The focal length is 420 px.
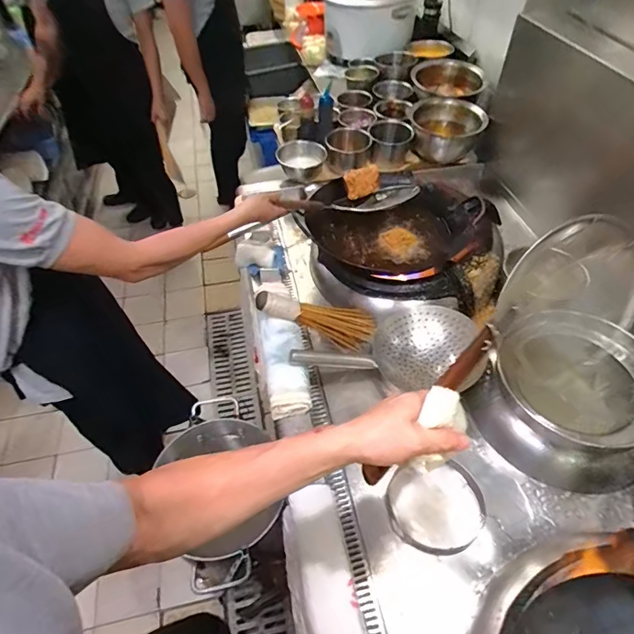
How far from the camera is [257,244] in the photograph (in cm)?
113.8

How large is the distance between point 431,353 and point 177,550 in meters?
0.744

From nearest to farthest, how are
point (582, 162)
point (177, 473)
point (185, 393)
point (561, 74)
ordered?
point (177, 473), point (185, 393), point (561, 74), point (582, 162)

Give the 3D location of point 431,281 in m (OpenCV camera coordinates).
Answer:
(0.285, -0.089, 1.054)

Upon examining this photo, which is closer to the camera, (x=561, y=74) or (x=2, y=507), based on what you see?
(x=2, y=507)

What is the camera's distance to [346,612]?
0.651 m

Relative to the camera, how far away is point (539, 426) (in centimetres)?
86.4

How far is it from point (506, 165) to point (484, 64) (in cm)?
38.0

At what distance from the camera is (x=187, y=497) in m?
0.438

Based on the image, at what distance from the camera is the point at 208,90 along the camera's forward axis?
2.175 metres

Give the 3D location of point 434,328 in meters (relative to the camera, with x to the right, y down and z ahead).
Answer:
(0.291, 0.029, 1.046)

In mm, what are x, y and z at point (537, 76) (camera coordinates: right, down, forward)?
(751, -818, 1439)

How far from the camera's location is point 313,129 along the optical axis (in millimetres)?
1490

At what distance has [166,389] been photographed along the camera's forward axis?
1.147 m

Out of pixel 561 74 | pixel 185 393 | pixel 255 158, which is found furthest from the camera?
pixel 255 158

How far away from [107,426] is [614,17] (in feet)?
6.768

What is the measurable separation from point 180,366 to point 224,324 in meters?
0.280

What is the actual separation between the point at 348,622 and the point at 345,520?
19.2cm

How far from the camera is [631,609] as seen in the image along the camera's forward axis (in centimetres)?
57.2

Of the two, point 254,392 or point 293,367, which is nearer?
point 293,367

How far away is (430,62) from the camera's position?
1.597 m

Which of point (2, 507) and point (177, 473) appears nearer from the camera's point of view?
point (2, 507)

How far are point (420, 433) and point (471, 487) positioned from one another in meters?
0.485
